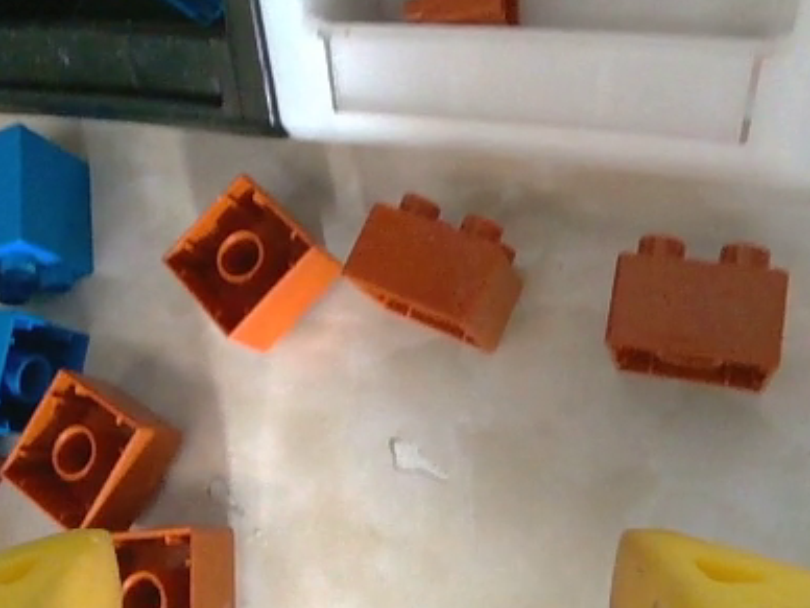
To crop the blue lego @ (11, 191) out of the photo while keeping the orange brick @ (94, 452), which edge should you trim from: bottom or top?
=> Top.
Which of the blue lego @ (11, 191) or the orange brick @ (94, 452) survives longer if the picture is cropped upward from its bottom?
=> The blue lego.
